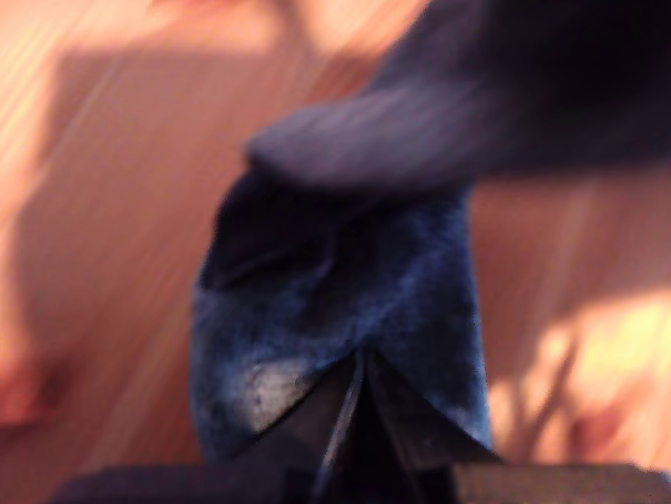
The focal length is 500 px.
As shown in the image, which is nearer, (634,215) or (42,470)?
(42,470)

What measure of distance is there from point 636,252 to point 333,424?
0.380ft

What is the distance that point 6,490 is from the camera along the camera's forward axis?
0.381 ft

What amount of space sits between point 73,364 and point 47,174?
4.9 centimetres

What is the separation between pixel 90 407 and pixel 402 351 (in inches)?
3.04

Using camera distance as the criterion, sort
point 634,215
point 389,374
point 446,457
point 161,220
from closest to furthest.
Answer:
point 446,457, point 389,374, point 161,220, point 634,215

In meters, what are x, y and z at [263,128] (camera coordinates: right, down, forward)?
(-0.020, -0.035, 0.144)

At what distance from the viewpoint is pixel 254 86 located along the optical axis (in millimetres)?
147

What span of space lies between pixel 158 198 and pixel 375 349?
0.230 ft

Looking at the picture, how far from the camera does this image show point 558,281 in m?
0.147

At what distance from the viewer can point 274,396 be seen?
0.118 m

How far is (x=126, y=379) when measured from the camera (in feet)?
0.410

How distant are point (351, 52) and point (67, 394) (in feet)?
0.398

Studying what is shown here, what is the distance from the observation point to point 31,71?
13.9 cm

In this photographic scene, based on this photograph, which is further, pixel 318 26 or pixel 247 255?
pixel 318 26

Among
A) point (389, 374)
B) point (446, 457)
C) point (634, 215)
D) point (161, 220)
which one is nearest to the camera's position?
point (446, 457)

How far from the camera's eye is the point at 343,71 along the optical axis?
0.498 feet

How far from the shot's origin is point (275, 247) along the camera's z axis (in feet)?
0.435

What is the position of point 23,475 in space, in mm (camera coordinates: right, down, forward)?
(-72, 52, 117)

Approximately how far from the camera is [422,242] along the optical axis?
140 mm

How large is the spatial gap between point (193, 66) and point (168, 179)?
0.034 m

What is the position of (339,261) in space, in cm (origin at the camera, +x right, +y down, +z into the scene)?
(0.1, 0.3, 13.3)

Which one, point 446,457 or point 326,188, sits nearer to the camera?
point 446,457
